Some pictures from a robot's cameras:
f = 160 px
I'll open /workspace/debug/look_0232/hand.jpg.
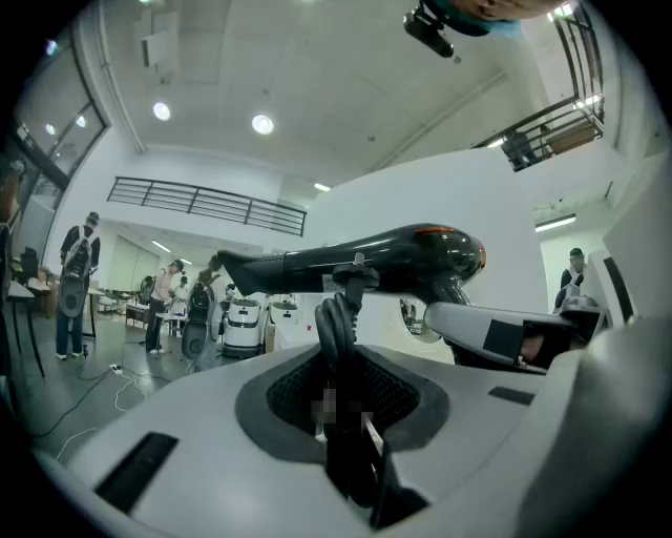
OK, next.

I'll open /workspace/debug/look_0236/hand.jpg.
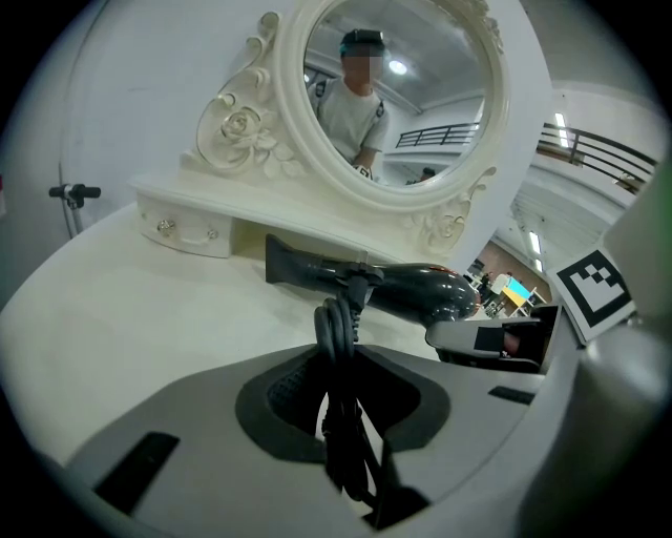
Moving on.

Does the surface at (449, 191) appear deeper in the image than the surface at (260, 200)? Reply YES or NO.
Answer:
YES
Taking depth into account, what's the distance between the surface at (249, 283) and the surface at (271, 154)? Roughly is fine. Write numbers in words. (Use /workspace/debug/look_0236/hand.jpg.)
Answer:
twenty-two centimetres
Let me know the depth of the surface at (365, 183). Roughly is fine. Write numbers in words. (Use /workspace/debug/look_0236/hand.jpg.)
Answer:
twenty-eight centimetres
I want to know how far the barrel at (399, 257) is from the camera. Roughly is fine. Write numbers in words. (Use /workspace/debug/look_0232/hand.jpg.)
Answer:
fourteen centimetres
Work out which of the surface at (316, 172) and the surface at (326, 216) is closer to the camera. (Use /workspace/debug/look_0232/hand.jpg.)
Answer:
the surface at (326, 216)
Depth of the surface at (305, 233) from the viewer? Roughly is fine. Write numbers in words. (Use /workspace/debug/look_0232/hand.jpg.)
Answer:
three hundred sixty-four centimetres
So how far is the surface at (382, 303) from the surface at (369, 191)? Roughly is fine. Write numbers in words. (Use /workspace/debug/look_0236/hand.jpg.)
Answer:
twenty-two centimetres
